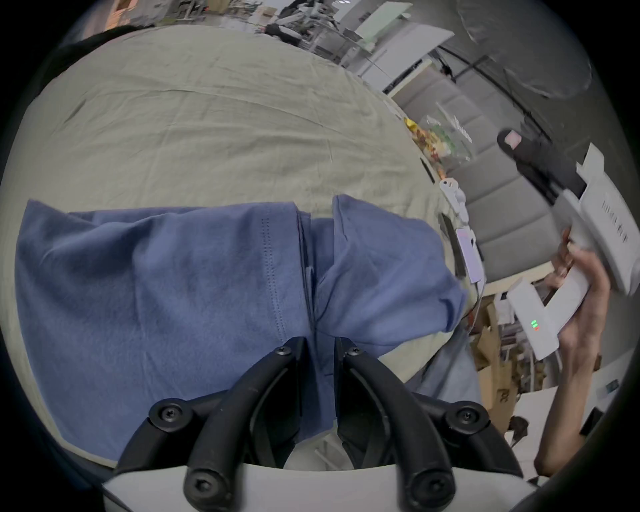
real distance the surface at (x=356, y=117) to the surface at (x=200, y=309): 46.3 cm
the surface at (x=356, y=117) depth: 35.5 cm
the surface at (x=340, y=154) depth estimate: 24.8 cm
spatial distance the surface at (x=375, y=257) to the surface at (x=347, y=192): 10.3 cm
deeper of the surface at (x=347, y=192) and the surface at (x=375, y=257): The surface at (x=347, y=192)
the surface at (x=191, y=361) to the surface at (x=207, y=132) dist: 19.9 cm
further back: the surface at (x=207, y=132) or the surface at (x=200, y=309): The surface at (x=207, y=132)
